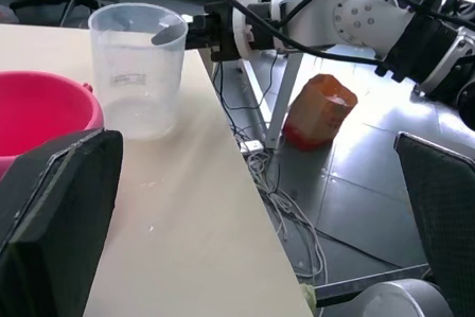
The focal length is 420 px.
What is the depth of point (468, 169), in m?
0.073
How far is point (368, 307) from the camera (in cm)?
43.4
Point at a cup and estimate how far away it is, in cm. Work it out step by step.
Location: (133, 78)
Edge pixels: (138, 4), (138, 138)
Size in the image = 138 - 4 = 134 px
Real size ~ 13.3 cm
Depth = focal length * real size / size in the image = 420 * 13.3 / 134 = 41.7 cm
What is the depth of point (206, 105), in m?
0.462
